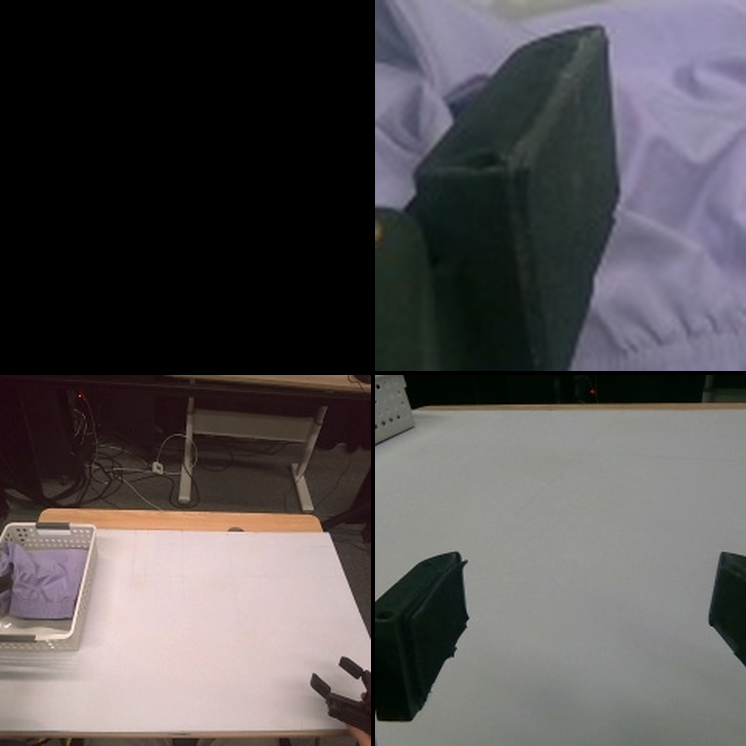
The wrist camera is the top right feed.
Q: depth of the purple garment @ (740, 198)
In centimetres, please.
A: 23.8 centimetres.
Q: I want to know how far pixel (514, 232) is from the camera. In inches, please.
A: 3.1 inches.
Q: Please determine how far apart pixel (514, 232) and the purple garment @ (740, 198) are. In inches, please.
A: 6.7 inches.
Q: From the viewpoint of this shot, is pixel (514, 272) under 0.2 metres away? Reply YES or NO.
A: YES.
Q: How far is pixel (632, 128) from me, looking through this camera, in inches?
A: 9.2 inches.
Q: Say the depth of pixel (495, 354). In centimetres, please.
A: 8.4 centimetres.
